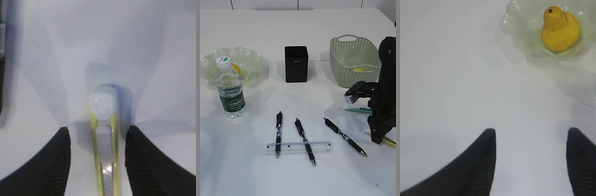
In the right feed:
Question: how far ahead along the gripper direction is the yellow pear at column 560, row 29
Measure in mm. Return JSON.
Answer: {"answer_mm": 273}

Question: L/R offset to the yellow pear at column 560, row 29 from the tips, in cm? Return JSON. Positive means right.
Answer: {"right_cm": 5.4}

